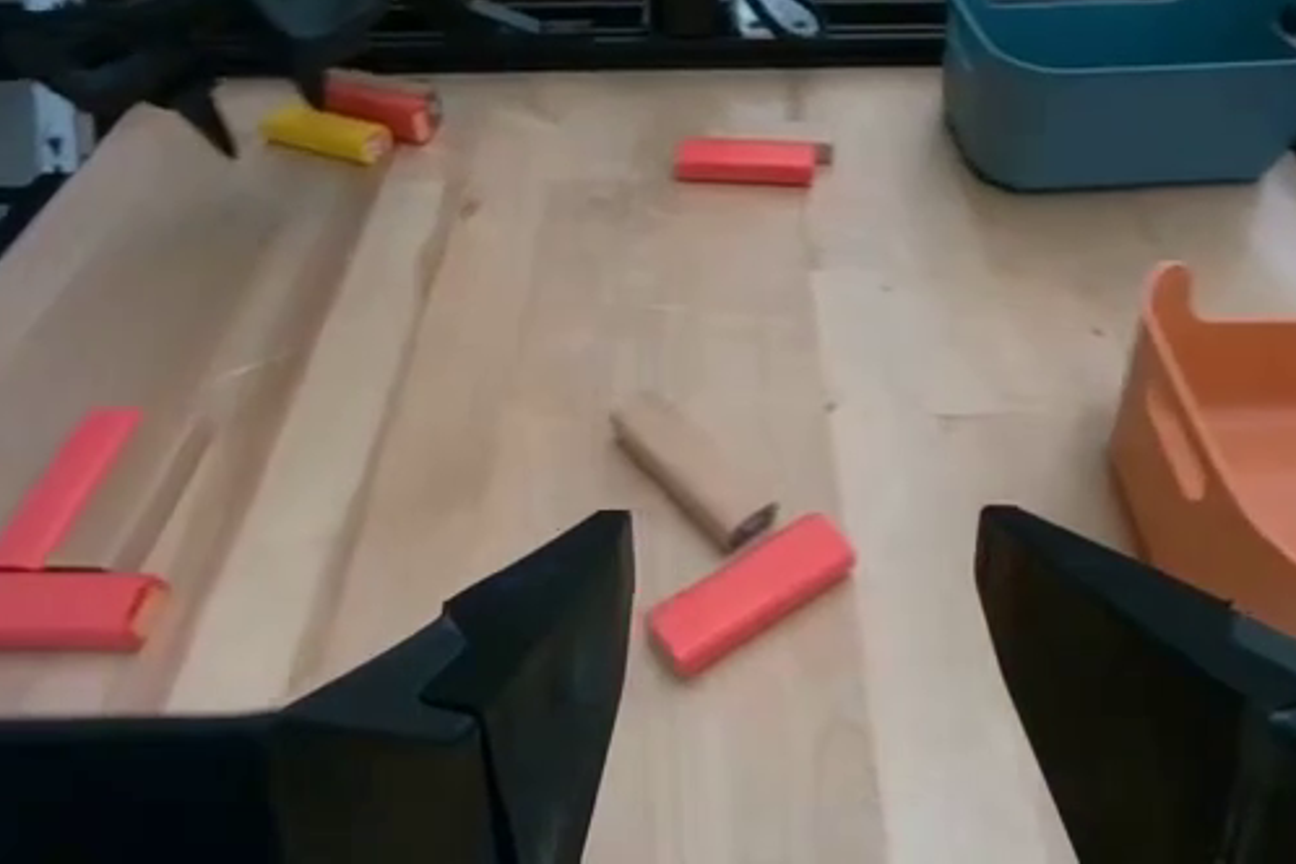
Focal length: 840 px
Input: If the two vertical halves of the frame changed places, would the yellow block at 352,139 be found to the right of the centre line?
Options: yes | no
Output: yes
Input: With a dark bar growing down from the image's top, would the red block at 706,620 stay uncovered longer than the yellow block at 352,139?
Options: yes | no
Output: yes
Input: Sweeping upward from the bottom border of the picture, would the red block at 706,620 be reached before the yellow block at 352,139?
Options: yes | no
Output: yes
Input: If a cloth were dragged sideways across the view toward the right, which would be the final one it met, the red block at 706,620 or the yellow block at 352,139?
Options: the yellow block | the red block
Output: the red block
